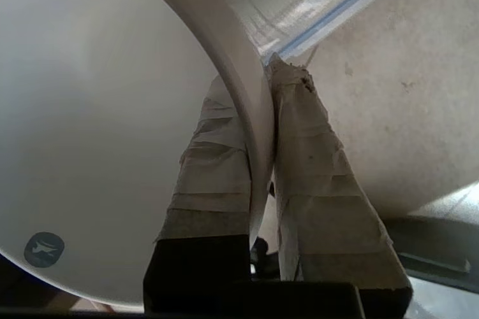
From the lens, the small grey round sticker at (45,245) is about 13.0 cm away.
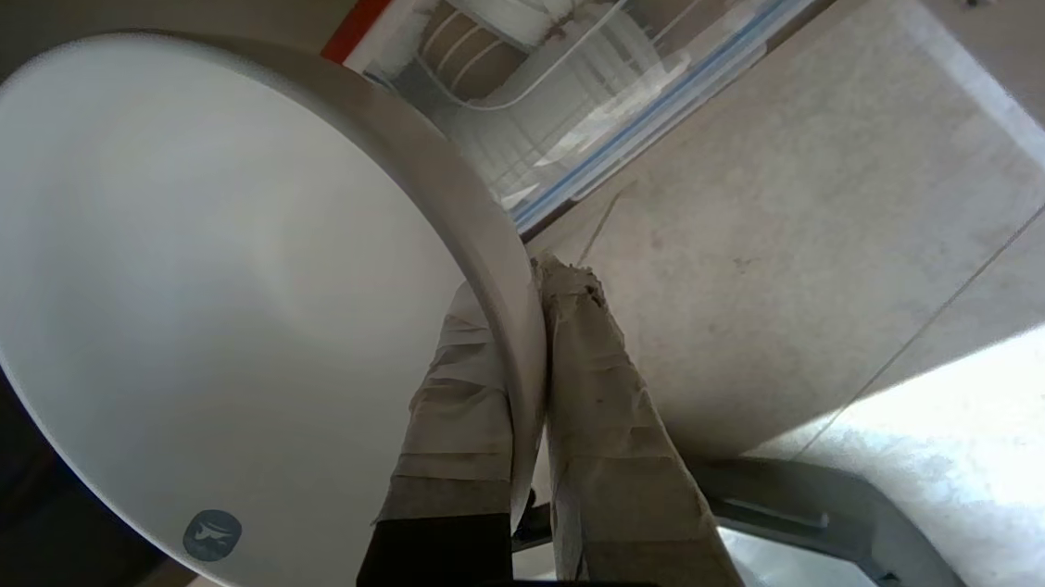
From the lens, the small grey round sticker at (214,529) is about 13.2 cm away.
